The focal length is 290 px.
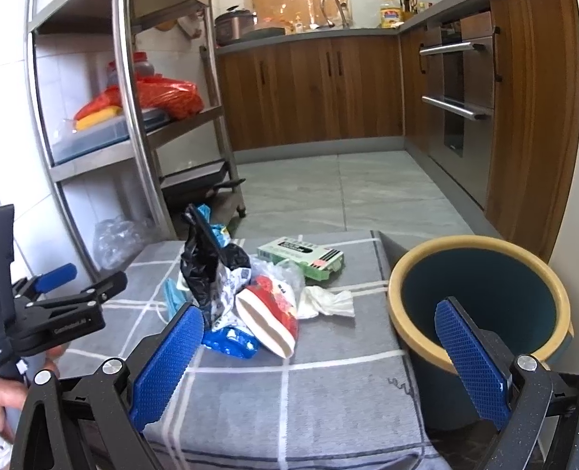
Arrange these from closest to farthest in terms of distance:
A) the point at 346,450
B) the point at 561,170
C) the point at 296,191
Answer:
the point at 346,450
the point at 561,170
the point at 296,191

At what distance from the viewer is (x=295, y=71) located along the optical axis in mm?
1529

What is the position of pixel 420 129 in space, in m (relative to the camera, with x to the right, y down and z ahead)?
(0.655, -0.534, 1.298)

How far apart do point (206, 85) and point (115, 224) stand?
1259 mm

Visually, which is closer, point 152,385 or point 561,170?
point 152,385

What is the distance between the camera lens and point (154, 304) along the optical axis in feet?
1.45

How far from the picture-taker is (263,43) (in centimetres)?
145.0

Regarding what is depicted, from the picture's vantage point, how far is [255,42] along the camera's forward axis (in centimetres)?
144.9

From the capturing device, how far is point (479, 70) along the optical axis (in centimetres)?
59.8

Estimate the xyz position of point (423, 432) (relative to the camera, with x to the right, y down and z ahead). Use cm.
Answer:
(12.2, 19.4, 21.1)

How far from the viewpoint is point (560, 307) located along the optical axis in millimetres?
237

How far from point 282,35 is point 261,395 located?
1.81 m

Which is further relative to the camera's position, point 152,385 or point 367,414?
point 367,414

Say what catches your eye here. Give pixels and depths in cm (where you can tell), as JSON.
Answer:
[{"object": "crumpled white tissue", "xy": [327, 302], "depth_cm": 37.8}, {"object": "bin", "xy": [479, 302], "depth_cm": 41.7}, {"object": "green box", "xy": [300, 257]}]

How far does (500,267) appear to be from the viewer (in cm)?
37.5

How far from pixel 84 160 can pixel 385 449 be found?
752 mm

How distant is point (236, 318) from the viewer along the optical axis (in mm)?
308

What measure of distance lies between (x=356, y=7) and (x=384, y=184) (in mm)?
1518
